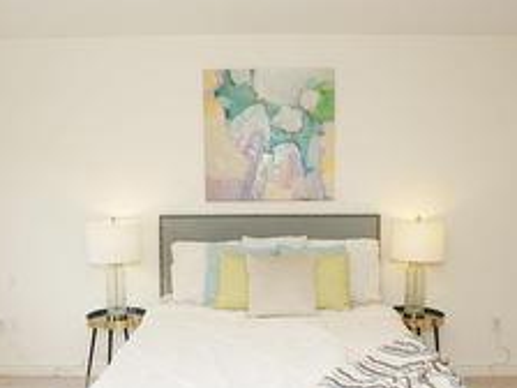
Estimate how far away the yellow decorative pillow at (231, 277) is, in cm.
326.8
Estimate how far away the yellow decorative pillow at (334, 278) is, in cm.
327.1
